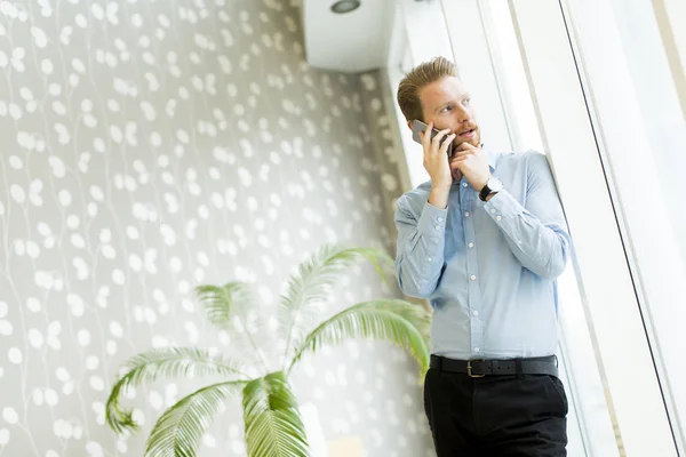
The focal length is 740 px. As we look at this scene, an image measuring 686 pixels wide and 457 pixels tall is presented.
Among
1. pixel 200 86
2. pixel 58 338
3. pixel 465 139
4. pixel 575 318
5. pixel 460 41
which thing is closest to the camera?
pixel 465 139

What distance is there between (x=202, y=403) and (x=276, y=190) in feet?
4.72

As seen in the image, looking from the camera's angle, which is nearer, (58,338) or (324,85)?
(58,338)

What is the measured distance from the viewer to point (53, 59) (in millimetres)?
4055

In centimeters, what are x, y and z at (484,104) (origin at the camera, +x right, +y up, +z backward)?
(55, 49, -289)

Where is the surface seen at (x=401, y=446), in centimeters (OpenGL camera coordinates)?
(35, -128, -433)

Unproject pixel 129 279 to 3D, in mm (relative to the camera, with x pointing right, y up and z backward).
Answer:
(-1134, -271, -3926)

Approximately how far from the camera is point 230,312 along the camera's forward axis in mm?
3746

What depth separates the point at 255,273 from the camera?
4238mm

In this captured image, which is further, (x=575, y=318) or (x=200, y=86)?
(x=200, y=86)

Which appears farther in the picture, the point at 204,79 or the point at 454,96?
the point at 204,79

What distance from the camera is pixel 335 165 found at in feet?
15.2

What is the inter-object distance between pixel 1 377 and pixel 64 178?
3.47 feet

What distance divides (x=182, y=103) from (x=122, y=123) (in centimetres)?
38

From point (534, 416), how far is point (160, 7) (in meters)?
3.63

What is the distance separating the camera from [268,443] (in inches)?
118

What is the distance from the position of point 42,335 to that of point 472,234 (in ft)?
8.60

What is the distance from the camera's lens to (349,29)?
4.27 metres

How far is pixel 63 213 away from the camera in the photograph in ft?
12.7

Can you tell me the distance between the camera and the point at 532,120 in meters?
2.62

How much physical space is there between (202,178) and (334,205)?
0.83 metres

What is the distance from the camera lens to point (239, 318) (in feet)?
12.8

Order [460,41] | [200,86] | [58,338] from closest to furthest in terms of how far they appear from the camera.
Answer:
1. [460,41]
2. [58,338]
3. [200,86]
